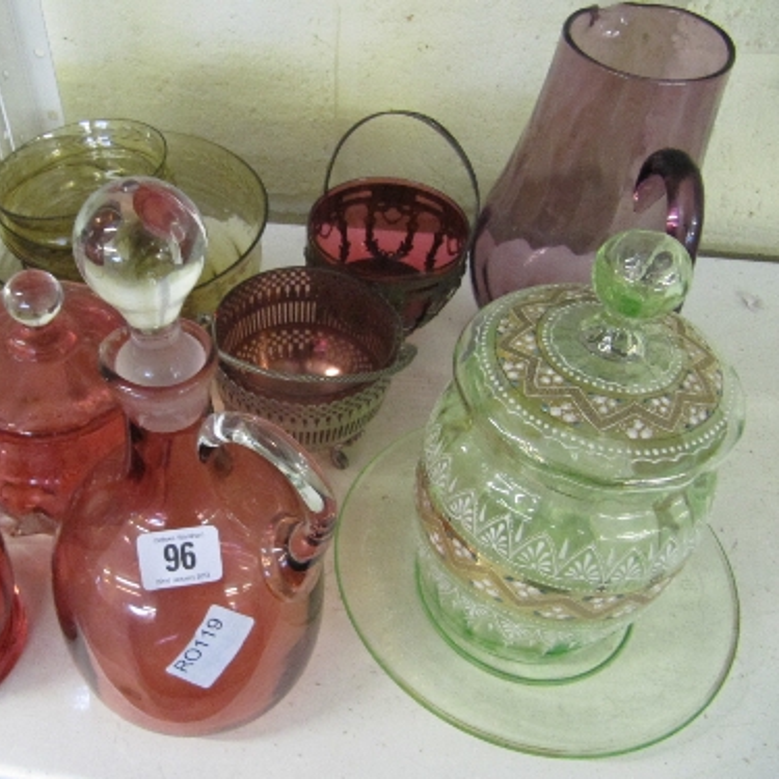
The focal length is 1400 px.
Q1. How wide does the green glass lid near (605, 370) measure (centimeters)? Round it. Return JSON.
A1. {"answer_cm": 11}

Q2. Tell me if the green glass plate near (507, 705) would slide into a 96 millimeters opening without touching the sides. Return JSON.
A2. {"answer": false}

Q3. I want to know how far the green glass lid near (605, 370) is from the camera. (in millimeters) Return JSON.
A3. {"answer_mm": 535}

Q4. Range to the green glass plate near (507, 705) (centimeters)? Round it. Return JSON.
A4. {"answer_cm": 61}

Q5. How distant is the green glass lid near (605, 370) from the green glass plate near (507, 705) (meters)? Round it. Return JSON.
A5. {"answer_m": 0.17}

